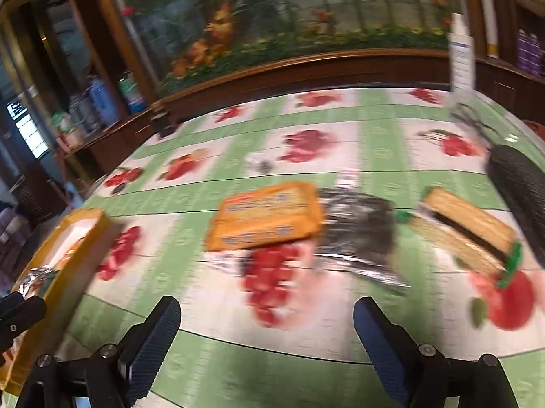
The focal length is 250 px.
What is the real-world size of the orange snack pack at (265, 215) at its longest?
A: 16 cm B: 10 cm
-> B
Find the distance between the foil wrapper at (361, 227) and the camera.
A: 17 cm B: 10 cm
-> A
Which sits in front relative to the camera, the orange snack pack at (265, 215) or the cracker sleeve at (463, 231)?
A: the cracker sleeve B: the orange snack pack
-> A
The orange snack pack at (265, 215) to the foil wrapper at (361, 227), how far?
A: 15 cm B: 31 cm C: 8 cm D: 61 cm
-> C
